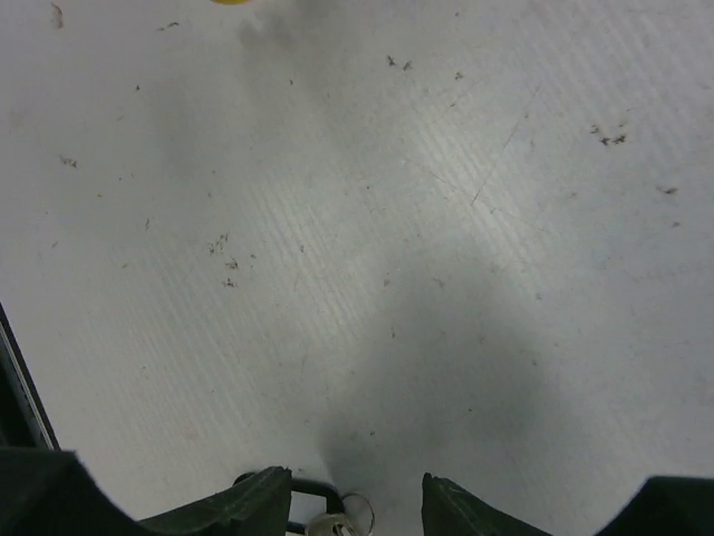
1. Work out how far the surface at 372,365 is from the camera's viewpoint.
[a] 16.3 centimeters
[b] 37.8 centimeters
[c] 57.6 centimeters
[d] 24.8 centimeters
a
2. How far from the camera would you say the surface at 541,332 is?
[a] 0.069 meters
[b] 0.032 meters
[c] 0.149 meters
c
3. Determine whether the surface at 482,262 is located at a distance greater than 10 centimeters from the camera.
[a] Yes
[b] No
a
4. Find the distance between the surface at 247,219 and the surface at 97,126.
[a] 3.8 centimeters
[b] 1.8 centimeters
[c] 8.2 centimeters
c
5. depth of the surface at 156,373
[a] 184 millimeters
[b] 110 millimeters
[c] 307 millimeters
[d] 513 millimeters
a
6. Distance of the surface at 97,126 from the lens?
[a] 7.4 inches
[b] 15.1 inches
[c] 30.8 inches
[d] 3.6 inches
a
